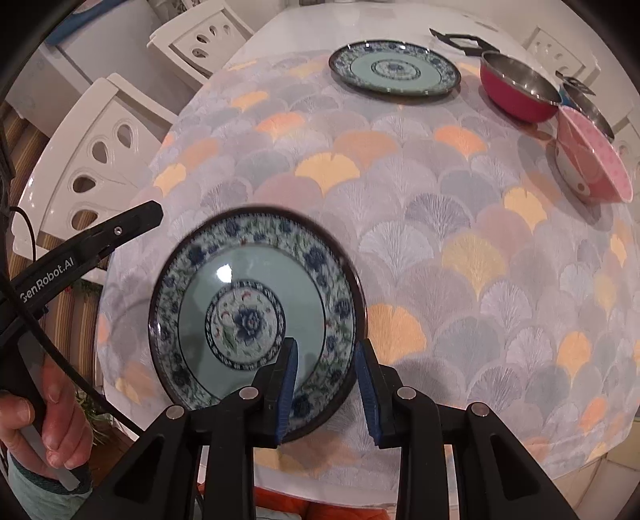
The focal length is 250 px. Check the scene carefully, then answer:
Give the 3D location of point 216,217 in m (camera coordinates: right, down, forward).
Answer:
(-0.083, -0.052, 0.176)

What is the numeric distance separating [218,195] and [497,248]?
0.255 metres

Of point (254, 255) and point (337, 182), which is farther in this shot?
point (337, 182)

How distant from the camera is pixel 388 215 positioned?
0.182 metres

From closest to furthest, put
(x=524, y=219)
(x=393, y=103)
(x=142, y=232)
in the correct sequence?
(x=142, y=232) → (x=524, y=219) → (x=393, y=103)

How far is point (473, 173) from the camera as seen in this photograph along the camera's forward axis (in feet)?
0.586

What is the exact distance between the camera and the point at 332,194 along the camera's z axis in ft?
0.636

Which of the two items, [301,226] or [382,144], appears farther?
[382,144]

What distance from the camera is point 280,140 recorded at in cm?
21.8

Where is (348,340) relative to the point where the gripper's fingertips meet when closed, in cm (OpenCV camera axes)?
(1.5, -0.2, 1.9)

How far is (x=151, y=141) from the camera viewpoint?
332 mm

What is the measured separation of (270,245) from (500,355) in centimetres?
19.1

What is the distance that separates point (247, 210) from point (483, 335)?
0.199m

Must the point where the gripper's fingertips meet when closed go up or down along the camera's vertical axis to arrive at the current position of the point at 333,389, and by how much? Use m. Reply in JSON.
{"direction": "down", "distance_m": 0.028}

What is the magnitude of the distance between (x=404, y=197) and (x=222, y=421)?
0.629ft

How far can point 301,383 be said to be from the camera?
0.154m

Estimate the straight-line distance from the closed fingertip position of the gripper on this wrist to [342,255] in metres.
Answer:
0.063

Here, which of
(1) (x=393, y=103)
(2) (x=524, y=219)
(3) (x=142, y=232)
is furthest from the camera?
(1) (x=393, y=103)

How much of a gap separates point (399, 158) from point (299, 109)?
13.1 cm

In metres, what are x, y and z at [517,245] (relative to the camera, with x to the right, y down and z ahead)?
(0.166, -0.033, 0.158)

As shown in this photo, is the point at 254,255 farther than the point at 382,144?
No

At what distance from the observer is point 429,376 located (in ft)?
0.495

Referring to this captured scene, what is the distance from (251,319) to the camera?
172mm

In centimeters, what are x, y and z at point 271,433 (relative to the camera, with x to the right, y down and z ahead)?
(-1.6, 4.6, 6.5)

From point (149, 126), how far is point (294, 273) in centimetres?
47.1

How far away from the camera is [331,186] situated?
19.6 cm

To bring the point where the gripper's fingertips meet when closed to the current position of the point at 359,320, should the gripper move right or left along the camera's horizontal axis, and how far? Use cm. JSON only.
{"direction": "right", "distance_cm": 2.2}
